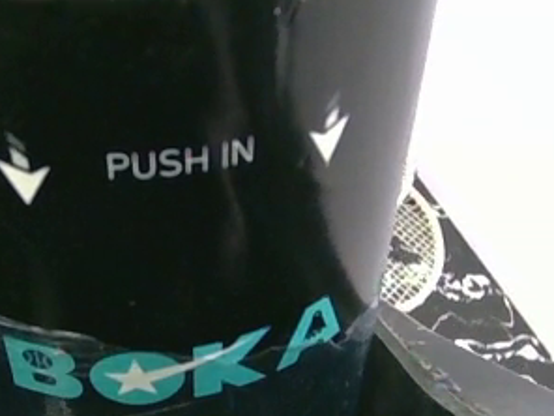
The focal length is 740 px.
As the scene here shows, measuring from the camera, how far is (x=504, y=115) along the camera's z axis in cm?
74.0

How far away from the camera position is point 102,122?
0.196ft

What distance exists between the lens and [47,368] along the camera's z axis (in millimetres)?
77

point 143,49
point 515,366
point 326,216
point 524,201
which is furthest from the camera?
point 524,201

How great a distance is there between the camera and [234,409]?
0.085 m

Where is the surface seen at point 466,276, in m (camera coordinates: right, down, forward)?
(0.179, 0.065, 0.738)

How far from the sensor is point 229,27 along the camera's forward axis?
57mm

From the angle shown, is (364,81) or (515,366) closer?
(364,81)

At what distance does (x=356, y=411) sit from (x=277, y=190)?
5.9cm

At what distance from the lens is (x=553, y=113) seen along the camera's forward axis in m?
0.699

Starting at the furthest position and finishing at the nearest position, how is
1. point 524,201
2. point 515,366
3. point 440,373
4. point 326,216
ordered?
point 524,201
point 515,366
point 440,373
point 326,216

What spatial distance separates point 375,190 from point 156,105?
30 mm

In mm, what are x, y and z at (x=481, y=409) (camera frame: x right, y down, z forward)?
(22, 22, 85)

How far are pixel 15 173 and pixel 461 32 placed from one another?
2.503 feet

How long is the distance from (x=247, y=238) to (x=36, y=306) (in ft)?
0.074

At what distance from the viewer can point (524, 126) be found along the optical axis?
724 mm

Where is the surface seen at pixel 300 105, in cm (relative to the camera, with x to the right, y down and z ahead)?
(0.2, -0.9, 6.5)

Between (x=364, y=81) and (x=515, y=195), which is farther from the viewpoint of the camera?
(x=515, y=195)

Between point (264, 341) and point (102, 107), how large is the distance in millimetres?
35

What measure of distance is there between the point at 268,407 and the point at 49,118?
4.6cm

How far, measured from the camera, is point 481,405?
8.6 centimetres

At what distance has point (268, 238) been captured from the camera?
73 mm

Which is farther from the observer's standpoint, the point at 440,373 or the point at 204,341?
the point at 440,373
